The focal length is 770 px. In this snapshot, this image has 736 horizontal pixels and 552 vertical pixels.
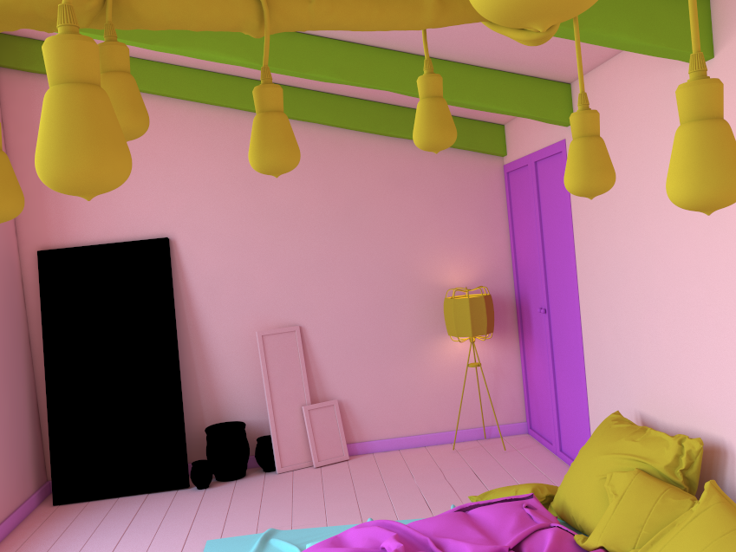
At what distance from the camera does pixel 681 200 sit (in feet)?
3.33

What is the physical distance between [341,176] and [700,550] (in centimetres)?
474

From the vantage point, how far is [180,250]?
23.1ft

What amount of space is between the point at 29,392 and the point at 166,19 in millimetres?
6125

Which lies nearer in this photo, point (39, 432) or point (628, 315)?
point (628, 315)

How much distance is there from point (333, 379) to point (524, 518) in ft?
10.7

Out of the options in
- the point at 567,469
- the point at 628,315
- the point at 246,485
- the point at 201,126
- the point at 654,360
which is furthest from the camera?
the point at 201,126

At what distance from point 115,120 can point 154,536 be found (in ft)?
17.4

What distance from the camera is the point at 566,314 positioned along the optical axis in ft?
19.7

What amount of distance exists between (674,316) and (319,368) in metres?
3.70

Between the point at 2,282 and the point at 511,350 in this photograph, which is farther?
the point at 511,350

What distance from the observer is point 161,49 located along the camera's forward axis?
5.21 meters

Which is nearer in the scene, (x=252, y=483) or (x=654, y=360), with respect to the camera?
(x=654, y=360)

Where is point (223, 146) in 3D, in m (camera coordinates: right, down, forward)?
(-1.32, -1.18, 7.03)

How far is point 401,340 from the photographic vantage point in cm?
723

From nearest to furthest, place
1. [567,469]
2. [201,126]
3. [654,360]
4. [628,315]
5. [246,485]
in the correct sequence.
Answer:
1. [654,360]
2. [628,315]
3. [567,469]
4. [246,485]
5. [201,126]

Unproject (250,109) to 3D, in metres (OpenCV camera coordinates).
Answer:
(-1.06, -1.49, 6.93)

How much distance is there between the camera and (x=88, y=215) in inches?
273

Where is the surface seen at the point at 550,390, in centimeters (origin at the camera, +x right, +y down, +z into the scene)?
(155, 98, 654)

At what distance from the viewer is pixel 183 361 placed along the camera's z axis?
7053 millimetres

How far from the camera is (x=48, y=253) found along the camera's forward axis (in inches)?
270

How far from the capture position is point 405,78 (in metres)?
5.29

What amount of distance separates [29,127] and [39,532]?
347 cm
